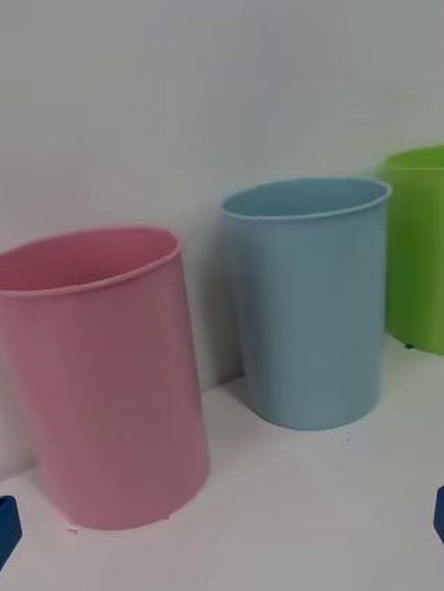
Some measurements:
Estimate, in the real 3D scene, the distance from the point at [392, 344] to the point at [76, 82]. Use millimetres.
approx. 468 mm

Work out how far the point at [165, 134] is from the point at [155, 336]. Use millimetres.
approx. 233 mm

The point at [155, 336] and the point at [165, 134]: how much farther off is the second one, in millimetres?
approx. 140 mm

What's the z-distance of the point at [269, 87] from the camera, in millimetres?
approx. 597 mm

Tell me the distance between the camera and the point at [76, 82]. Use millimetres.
approx. 500 mm

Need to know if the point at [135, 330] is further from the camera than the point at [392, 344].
nope

